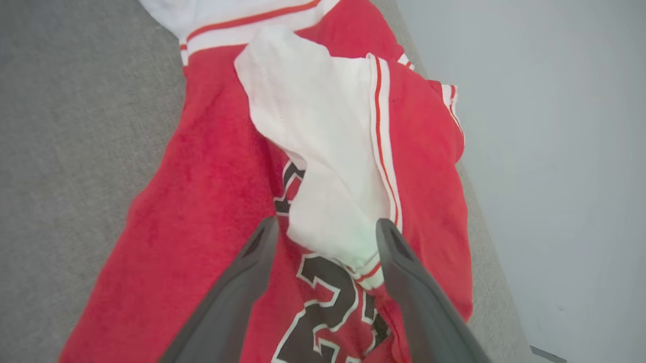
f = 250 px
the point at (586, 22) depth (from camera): 230 millimetres
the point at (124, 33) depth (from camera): 165 millimetres
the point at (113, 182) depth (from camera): 148 millimetres
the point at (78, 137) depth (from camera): 148 millimetres
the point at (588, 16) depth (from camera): 227 millimetres
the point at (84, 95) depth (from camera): 152 millimetres
